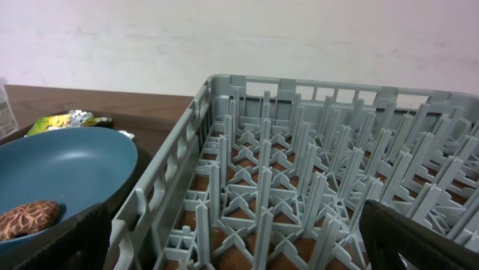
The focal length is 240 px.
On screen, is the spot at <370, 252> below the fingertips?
Yep.
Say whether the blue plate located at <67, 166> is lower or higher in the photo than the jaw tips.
Higher.
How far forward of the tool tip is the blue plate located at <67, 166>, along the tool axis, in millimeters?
About 230 millimeters.
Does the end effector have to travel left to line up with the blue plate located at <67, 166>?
Yep.
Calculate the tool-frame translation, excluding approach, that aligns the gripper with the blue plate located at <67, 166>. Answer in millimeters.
252 millimeters to the left; 120 millimeters down.
